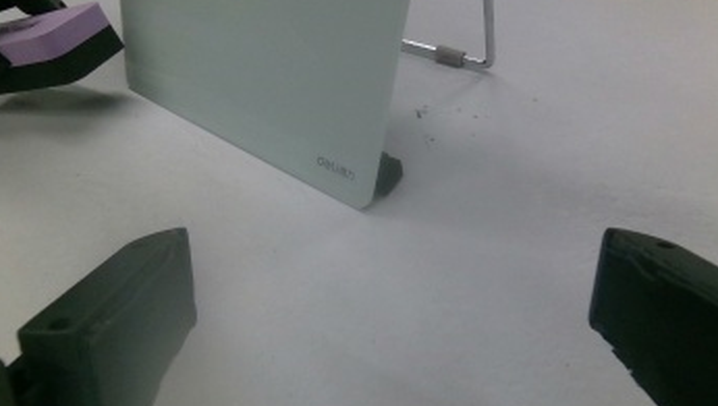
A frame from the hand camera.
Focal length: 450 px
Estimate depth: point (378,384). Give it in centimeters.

13.8 centimeters

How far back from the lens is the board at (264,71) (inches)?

8.3 inches

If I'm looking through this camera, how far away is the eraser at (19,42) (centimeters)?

23.5 centimeters

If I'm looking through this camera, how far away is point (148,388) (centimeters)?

7.2 centimeters

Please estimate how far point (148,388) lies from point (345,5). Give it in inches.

5.9 inches

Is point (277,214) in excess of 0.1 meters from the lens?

yes

